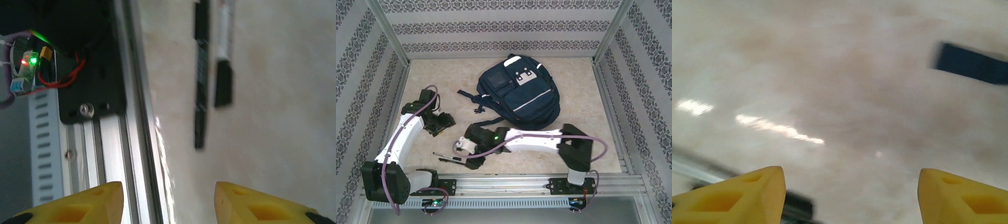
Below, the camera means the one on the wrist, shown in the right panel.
### Measure the gap from the fingertips to the dark pen at pixel 801,213.
6.5 inches

